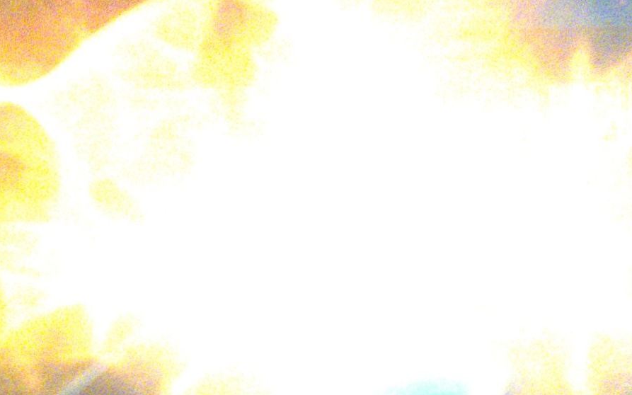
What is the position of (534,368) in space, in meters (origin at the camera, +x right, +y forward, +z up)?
(0.96, 10.59, -0.74)

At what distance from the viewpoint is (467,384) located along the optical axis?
1057 cm

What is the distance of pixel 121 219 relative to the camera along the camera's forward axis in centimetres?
4766

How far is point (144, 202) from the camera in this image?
5725 centimetres

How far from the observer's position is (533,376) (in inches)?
417

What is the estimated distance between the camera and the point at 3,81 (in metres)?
62.8

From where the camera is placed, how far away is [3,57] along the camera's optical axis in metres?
62.6

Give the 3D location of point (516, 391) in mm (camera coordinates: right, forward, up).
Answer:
(881, 10608, -843)

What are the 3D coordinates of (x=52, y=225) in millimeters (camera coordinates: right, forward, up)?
(-5112, 47391, -545)

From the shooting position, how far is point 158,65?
61.7 m

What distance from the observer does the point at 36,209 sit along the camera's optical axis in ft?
156

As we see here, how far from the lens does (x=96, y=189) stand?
189 ft
